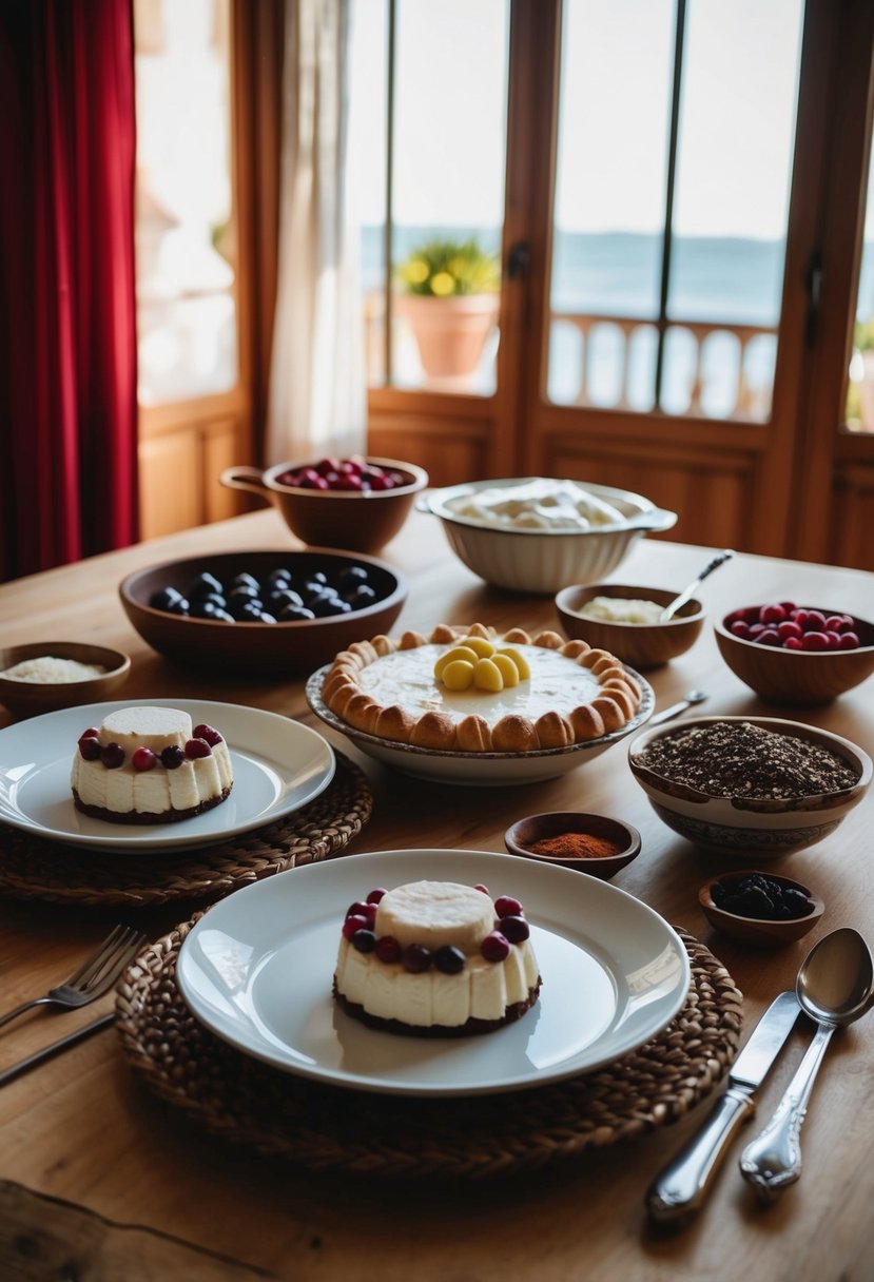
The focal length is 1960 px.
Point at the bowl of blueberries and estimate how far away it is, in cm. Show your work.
Position in the image: (261, 609)
Opposite edges: (129, 615), (405, 599)
Span in pixels = √((405 - 129)² + (615 - 599)²) = 276 px
Real span ≈ 23.1 cm
Depth = focal length · real span / span in pixels = 1960 · 23.1 / 276 = 164.0 cm
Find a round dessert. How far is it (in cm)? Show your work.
Position in the image: (481, 690)
Opposite edges: (325, 684), (640, 695)
Span in pixels = √((640 - 325)² + (695 - 684)²) = 315 px
Real span ≈ 22.9 cm
Depth = focal length · real span / span in pixels = 1960 · 22.9 / 315 = 142.5 cm
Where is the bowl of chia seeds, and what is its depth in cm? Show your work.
Position in the image: (749, 781)
Opposite edges: (634, 773), (867, 789)
Span in pixels = √((867 - 634)² + (789 - 773)²) = 234 px
Real span ≈ 15.2 cm
Depth = focal length · real span / span in pixels = 1960 · 15.2 / 234 = 127.3 cm
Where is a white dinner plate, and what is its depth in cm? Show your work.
Position in the image: (323, 1043)
Opposite edges: (177, 973), (688, 981)
Span in pixels = √((688 - 177)² + (981 - 973)²) = 511 px
Real span ≈ 28.0 cm
Depth = focal length · real span / span in pixels = 1960 · 28.0 / 511 = 107.4 cm
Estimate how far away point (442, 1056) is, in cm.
102.2
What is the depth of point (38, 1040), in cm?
107.7
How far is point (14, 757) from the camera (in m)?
1.355
